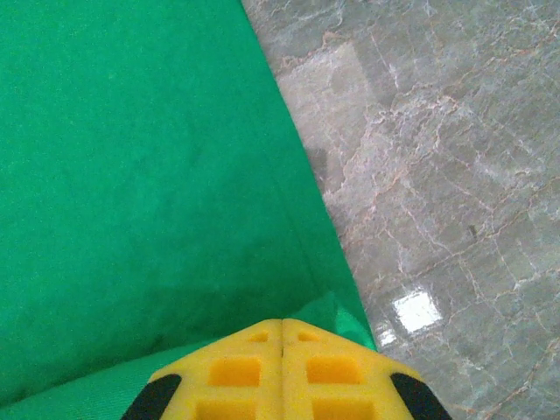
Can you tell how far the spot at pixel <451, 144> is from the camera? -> 174 millimeters
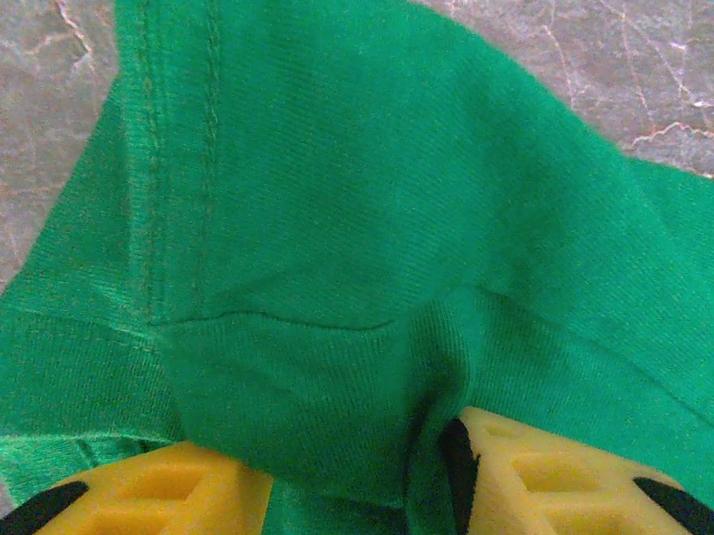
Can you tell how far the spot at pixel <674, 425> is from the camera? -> 101 millimeters
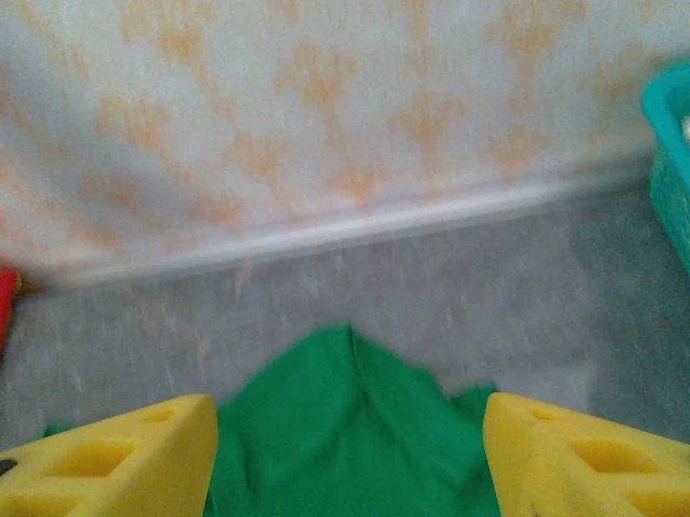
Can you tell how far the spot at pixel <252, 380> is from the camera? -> 371 millimeters
